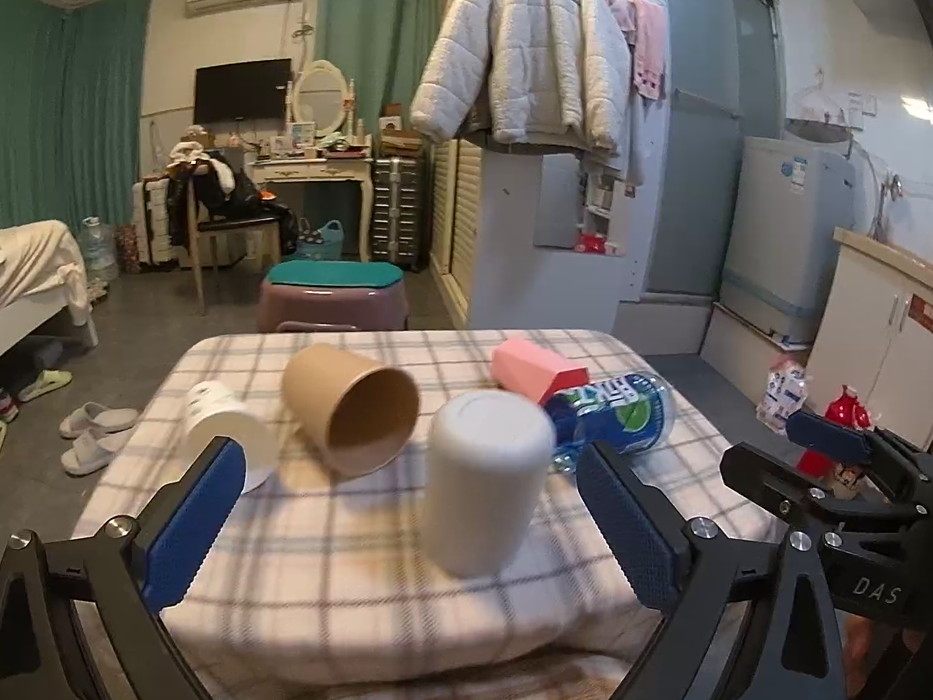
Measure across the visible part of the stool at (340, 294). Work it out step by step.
True size ≈ 32.0 cm
Edges: (260, 296), (405, 294)
Size in pixels = sqrt((405 - 260)^2 + (296 - 294)^2) = 145 px
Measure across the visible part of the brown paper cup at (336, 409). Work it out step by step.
True size ≈ 11.0 cm
Edges: (282, 390), (409, 436)
Size in pixels = sqrt((409 - 282)^2 + (436 - 390)^2) = 135 px
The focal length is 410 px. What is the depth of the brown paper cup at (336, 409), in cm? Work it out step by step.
Depth = focal length * true size / size in pixels = 410 * 11.0 / 135 = 33.4 cm
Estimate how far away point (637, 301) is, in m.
1.48
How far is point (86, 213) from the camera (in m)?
2.57
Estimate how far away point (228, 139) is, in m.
2.41
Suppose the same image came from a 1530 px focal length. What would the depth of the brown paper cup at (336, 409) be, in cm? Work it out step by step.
Depth = focal length * true size / size in pixels = 1530 * 11.0 / 135 = 124.7 cm
